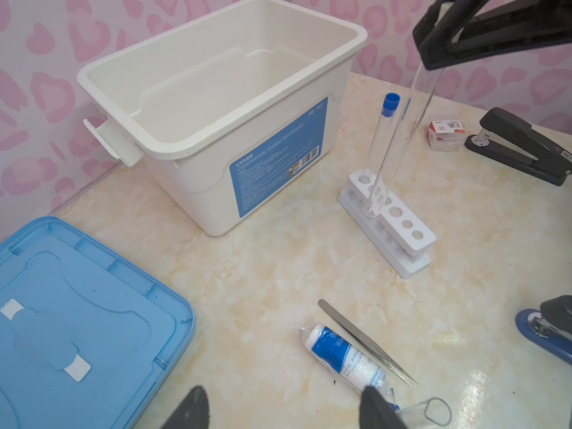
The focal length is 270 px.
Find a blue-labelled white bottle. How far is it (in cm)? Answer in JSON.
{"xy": [330, 348], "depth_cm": 29.1}
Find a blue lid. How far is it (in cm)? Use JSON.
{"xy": [39, 353], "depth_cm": 32.9}
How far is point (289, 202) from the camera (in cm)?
44.3
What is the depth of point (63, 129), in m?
0.449
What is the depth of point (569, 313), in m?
0.272
